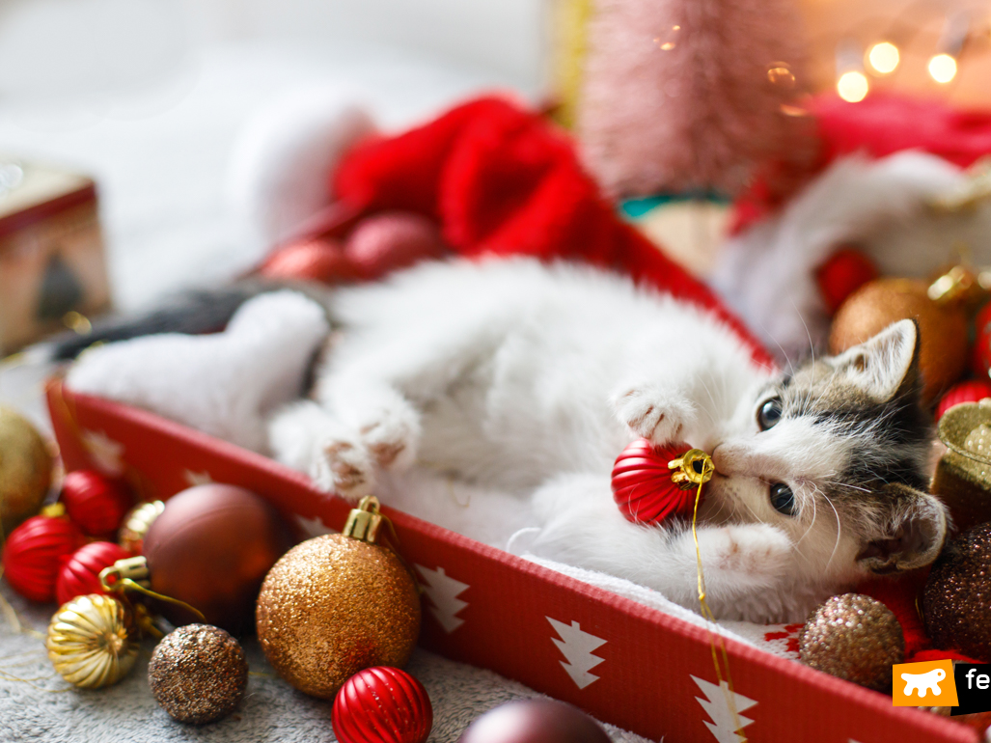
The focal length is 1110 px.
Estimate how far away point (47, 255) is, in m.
0.584
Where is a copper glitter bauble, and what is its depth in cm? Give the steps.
Location: (337, 613)
Edge pixels: (264, 651), (409, 574)
Span in the image = sqrt((409 - 264)^2 + (651 - 574)^2) = 164 px
Physical span: about 6.0 cm
Distance from the camera = focal length * physical span / span in the image = 1110 * 6.0 / 164 = 40.6 cm
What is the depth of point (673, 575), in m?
0.419
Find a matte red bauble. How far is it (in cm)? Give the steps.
Location: (214, 553)
Edge pixels: (178, 624), (246, 490)
Span in the image = sqrt((246 - 178)^2 + (624 - 490)^2) = 150 px
Physical span: about 5.8 cm
Distance from the camera = focal length * physical span / span in the image = 1110 * 5.8 / 150 = 42.9 cm
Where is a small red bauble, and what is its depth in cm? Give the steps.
Location: (392, 243)
Edge pixels: (345, 253), (438, 233)
Span in the image = sqrt((438 - 345)^2 + (253 - 233)^2) = 95 px
Physical span: about 5.3 cm
Distance from the camera = focal length * physical span / span in the image = 1110 * 5.3 / 95 = 61.9 cm
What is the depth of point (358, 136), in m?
0.678
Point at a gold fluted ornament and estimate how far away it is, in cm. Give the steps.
Location: (93, 641)
Edge pixels: (91, 596), (94, 688)
Span in the image = sqrt((94 - 91)^2 + (688 - 596)^2) = 92 px
Physical span: about 3.5 cm
Distance from the camera = focal length * physical span / span in the image = 1110 * 3.5 / 92 = 42.2 cm
